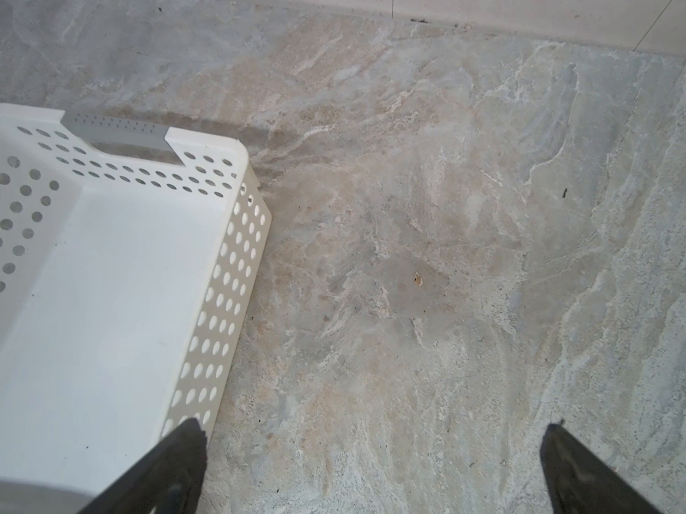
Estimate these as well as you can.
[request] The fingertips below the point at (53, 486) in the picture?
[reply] No.
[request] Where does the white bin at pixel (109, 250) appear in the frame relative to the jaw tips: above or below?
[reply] Above.
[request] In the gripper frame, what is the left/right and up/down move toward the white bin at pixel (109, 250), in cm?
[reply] Left by 26.2 centimeters, then down by 3.9 centimeters.
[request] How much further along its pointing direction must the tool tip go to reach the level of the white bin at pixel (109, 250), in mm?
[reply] 194 millimeters.
